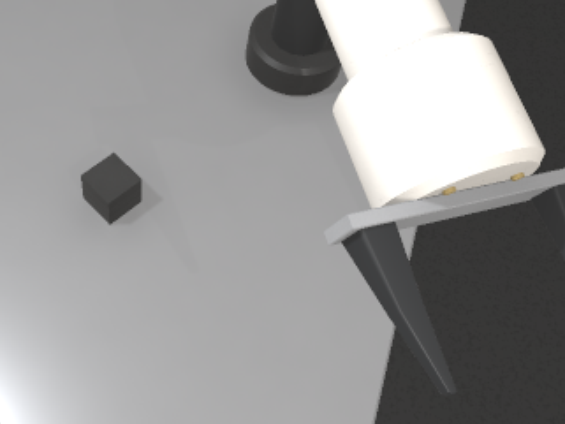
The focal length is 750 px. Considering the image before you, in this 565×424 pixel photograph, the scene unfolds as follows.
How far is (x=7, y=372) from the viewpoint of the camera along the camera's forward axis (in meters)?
0.488

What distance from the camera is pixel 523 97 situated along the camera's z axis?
1.643m

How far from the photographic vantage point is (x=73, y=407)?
48.5cm

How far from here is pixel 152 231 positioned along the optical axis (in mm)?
560

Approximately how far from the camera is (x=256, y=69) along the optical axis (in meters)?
0.638

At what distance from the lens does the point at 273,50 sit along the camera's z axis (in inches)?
24.60

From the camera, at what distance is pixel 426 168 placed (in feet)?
0.904
